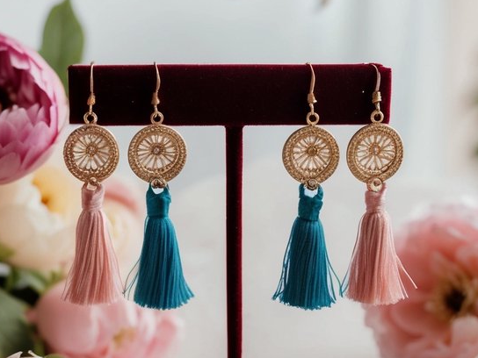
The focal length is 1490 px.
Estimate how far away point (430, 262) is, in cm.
54.9
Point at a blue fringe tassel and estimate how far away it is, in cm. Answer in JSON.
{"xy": [307, 259], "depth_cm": 46.6}
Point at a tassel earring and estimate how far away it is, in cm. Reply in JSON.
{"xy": [307, 225], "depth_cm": 46.7}
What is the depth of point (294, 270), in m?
0.467
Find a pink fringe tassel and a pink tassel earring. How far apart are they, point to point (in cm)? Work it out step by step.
Pink fringe tassel: at (93, 255), depth ~ 46.3 cm
Pink tassel earring: at (90, 222), depth ~ 46.3 cm
Difference across the image ~ 1.0 cm
Depth difference = 46.3 - 46.3 = 0.0 cm
Distance = sqrt(difference across the image**2 + depth difference**2) = sqrt(1.0**2 + 0.0**2) = 1.0 cm
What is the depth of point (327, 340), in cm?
60.8
